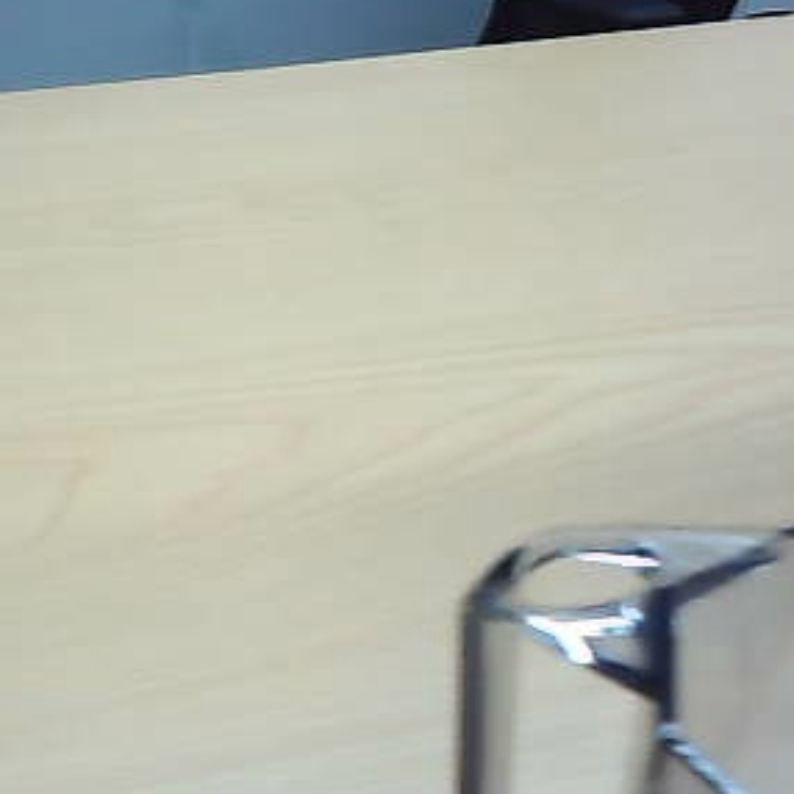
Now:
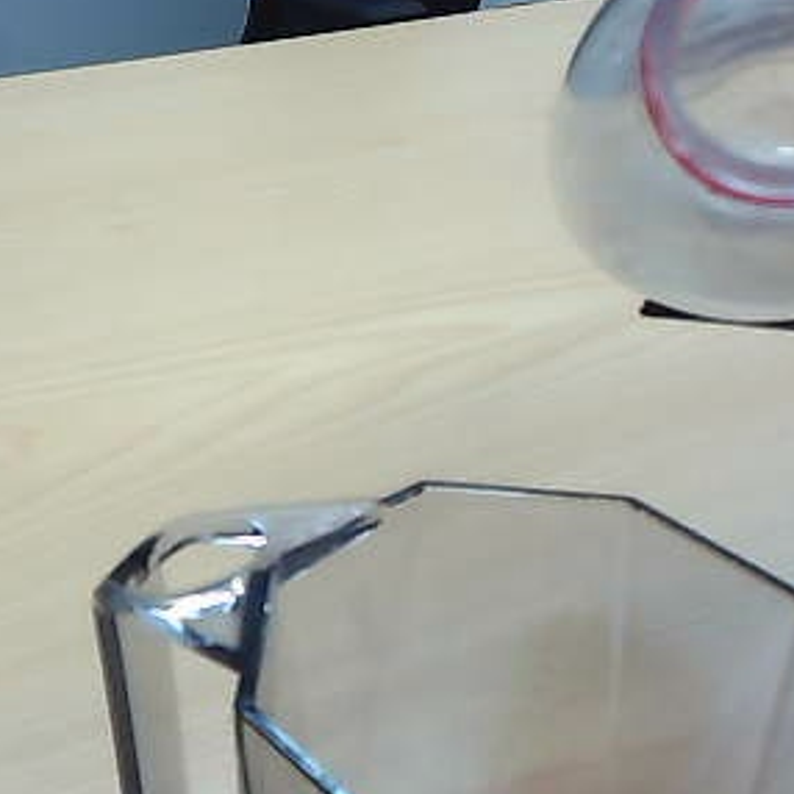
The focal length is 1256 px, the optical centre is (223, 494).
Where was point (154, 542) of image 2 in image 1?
[517, 554]
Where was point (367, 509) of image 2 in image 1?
[765, 540]
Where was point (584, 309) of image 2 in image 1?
out of view
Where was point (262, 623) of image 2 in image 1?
[670, 647]
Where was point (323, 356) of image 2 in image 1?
[606, 368]
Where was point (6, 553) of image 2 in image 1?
[285, 543]
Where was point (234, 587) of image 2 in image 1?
[627, 607]
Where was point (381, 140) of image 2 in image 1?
[661, 146]
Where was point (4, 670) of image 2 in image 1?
[286, 660]
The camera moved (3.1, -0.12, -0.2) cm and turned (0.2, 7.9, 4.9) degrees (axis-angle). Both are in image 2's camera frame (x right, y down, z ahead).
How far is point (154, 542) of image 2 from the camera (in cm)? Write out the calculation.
In image 1: (517, 554)
Lens distortion: small
Without the rotation = (517, 554) rotated by (-0.2, -7.9, -4.9) degrees = (343, 540)
Disparity in x = 343 - 154 = 189 px
Pixels from centre = 343 - 223 = 120 px
Depth = (focal length × move right - pixels from centre × move ahead) / disparity = (1256 × 3.1 - 120 × (-0.2)) / 189 = (3893.6 - (-24)) / 189 = 3917.6 / 189 = 20.7 cm
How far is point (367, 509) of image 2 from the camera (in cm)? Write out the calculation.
In image 1: (765, 540)
Lens distortion: small
Without the rotation = (765, 540) rotated by (-0.2, -7.9, -4.9) degrees = (572, 505)
Disparity in x = 572 - 367 = 205 px
Pixels from centre = 572 - 223 = 349 px
Depth = (focal length × move right - pixels from centre × move ahead) / disparity = (1256 × 3.1 - 349 × (-0.2)) / 205 = (3893.6 - (-69.8)) / 205 = 3963.4 / 205 = 19.3 cm
